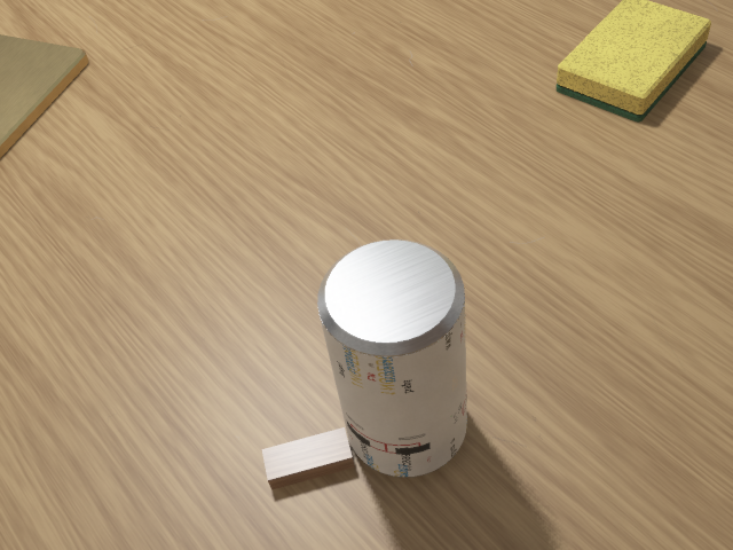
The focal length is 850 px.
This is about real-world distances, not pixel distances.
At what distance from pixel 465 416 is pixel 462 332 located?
0.259 feet

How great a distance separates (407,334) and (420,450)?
0.299 feet

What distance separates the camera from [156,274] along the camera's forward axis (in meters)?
0.560

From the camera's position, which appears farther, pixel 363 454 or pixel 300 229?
pixel 300 229

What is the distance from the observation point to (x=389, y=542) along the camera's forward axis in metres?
0.428

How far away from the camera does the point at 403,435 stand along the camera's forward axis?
0.411 m

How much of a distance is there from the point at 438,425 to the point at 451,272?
0.271ft

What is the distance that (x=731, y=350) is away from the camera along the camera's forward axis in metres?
0.480

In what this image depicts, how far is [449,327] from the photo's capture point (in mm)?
364

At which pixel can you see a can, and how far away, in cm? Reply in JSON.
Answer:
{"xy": [397, 354], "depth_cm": 35.8}

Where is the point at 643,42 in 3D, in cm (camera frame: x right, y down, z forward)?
(20.4, -17.1, 62.5)

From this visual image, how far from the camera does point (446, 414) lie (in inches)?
16.18

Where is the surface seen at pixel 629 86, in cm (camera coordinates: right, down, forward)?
(18.5, -13.2, 59.6)

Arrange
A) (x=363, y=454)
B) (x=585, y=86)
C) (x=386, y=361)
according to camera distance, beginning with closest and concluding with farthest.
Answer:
(x=386, y=361), (x=363, y=454), (x=585, y=86)

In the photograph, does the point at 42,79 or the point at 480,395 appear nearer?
the point at 480,395

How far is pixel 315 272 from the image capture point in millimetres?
548

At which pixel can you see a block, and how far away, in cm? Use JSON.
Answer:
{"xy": [307, 458], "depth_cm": 45.0}

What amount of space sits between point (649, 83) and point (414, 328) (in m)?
0.335

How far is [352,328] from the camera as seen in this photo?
0.364m

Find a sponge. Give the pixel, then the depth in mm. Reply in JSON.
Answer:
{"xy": [632, 57], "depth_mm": 615}
